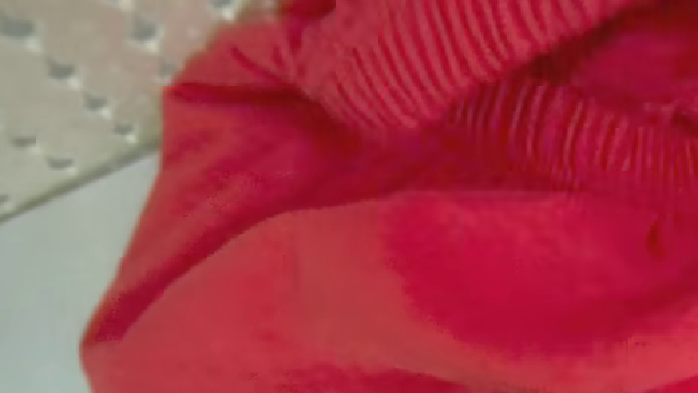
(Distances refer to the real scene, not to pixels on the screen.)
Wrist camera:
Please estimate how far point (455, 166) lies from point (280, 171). Approx. 0.032 m
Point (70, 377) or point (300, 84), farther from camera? Point (70, 377)
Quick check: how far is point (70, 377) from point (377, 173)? Approx. 0.073 m
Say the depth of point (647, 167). Approx. 0.124 m
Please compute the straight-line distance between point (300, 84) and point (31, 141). Approx. 0.044 m
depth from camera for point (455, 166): Approx. 0.129 m
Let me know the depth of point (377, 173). Approx. 0.130 m
